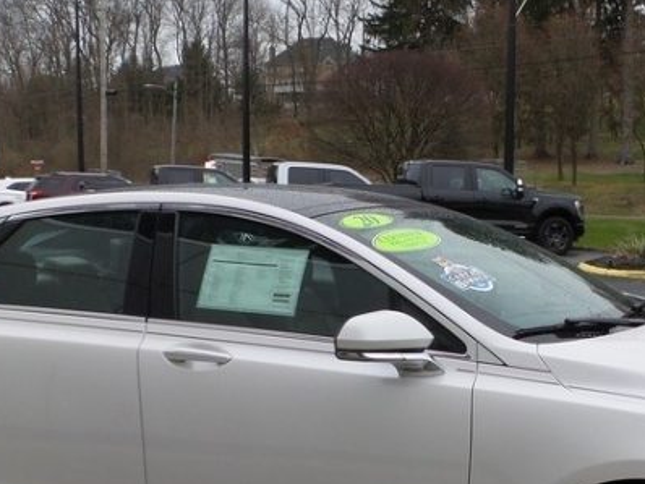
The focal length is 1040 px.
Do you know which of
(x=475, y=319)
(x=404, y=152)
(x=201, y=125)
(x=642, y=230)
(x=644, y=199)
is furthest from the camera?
(x=201, y=125)

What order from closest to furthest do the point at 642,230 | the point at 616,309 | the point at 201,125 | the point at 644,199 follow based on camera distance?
the point at 616,309
the point at 642,230
the point at 644,199
the point at 201,125

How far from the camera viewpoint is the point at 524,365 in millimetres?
2978

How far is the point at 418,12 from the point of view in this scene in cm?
6822

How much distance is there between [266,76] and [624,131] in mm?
27371

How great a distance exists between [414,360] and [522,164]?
6138cm

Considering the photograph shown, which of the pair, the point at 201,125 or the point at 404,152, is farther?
the point at 201,125

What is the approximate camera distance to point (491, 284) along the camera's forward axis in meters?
3.48

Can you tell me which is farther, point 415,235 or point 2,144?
point 2,144

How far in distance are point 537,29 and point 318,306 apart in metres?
57.2

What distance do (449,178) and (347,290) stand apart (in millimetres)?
18692

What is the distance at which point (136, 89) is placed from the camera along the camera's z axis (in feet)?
255

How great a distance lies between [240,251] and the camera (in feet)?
11.8

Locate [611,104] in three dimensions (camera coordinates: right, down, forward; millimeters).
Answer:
(17308, -8227, 61671)

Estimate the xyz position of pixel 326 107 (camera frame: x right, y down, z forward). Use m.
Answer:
(0.21, -4.93, 39.18)

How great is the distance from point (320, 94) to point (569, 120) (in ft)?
62.6

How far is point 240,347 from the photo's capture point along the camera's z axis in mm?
3389

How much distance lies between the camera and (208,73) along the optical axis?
7613 cm

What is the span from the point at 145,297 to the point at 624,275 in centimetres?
1481

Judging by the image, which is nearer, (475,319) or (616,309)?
(475,319)

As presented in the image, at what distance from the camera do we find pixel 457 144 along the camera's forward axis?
37.4 meters

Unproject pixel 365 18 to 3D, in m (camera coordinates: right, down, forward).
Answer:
(3.06, -15.19, 72.73)

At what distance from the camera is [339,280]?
11.0ft
